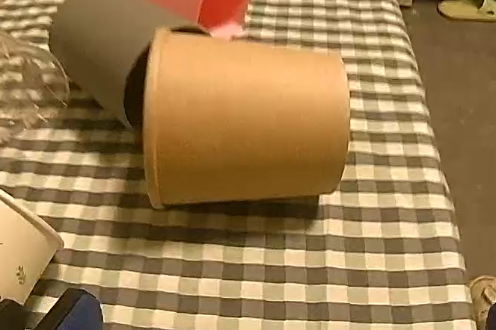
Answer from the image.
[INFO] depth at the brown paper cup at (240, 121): 193 millimetres
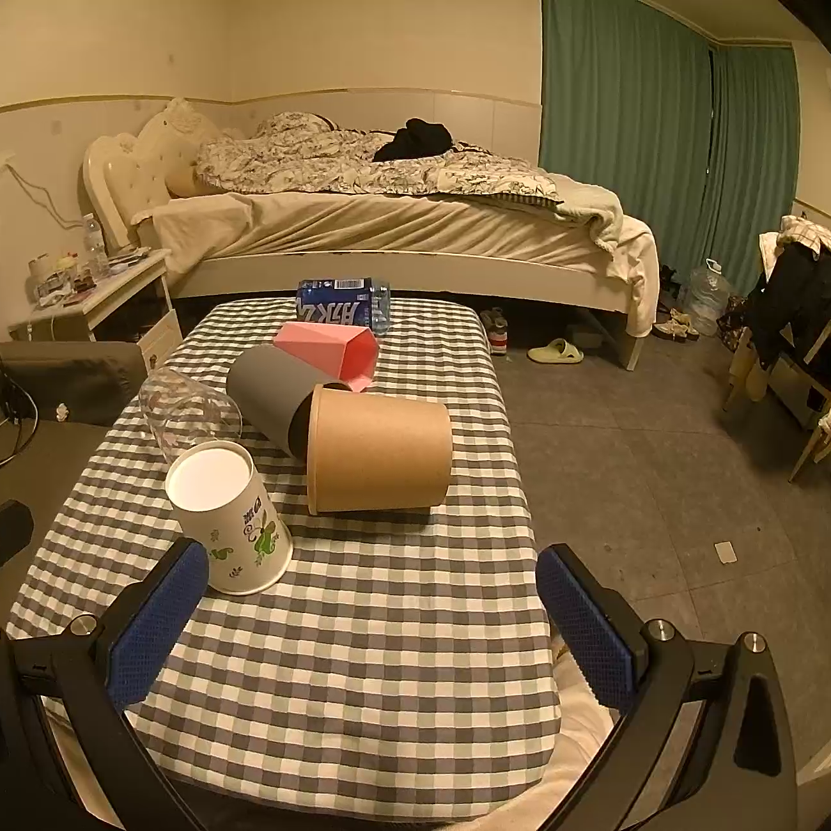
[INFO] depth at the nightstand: 833 millimetres
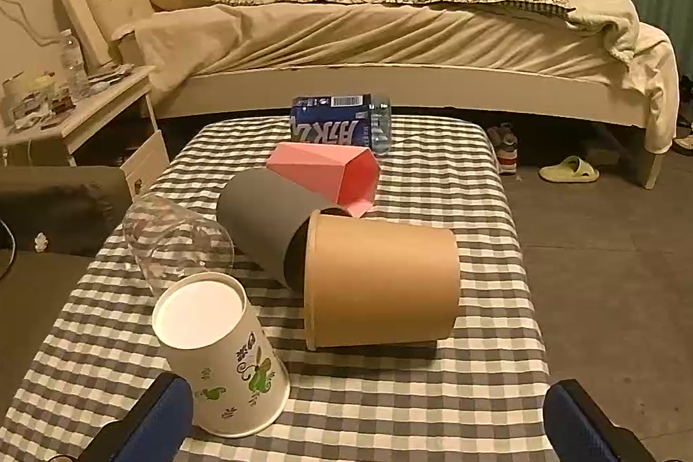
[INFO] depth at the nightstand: 1245 millimetres
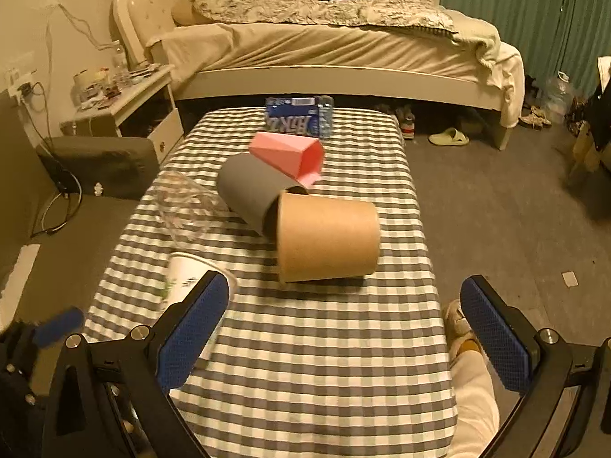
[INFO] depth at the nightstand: 1142 millimetres
